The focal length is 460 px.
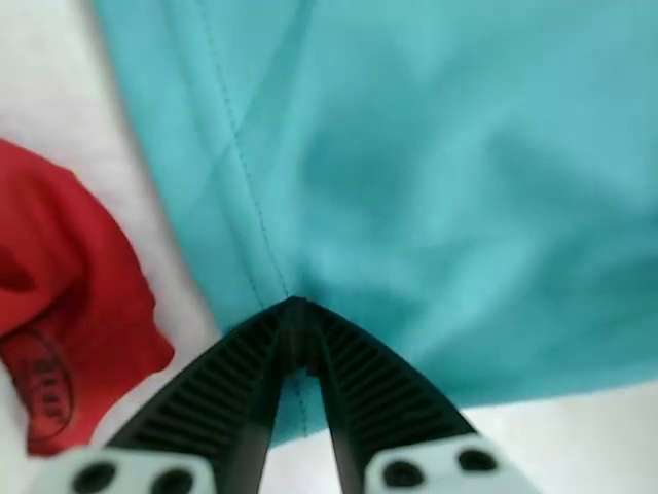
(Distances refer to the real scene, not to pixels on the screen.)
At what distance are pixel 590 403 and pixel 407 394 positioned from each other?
7.2 centimetres

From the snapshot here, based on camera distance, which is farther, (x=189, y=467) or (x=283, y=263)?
(x=283, y=263)

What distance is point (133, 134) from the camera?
0.110 m

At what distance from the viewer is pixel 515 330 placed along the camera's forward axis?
0.406 feet

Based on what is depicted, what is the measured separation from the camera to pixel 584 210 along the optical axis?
0.378ft

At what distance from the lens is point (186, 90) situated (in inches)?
4.16

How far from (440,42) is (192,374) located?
89mm

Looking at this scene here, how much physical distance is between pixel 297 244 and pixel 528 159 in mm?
60

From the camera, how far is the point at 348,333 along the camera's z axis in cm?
11.0

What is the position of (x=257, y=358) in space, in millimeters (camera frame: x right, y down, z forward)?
(-16, 24, 103)

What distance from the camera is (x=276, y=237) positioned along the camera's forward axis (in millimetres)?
116

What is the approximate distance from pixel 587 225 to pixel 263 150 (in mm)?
82

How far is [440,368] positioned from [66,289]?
0.095 meters

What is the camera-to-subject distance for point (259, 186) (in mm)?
112

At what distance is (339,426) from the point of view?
0.298ft

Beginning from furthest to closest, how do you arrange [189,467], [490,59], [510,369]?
[510,369]
[490,59]
[189,467]

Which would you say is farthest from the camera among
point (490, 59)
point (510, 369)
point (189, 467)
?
point (510, 369)

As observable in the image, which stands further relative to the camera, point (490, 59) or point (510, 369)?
point (510, 369)

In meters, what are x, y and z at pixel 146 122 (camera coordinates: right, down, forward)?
(-0.042, -0.029, 0.108)

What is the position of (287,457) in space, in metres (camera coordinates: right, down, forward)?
(-0.012, 0.062, 0.140)

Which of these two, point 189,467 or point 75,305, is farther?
point 75,305

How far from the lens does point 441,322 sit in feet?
0.400
